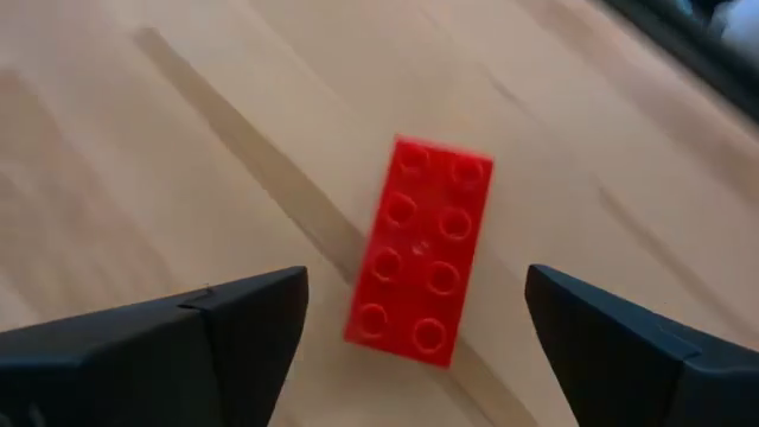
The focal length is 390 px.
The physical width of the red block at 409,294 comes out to 3.0 cm.
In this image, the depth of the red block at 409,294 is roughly 11.0 cm.
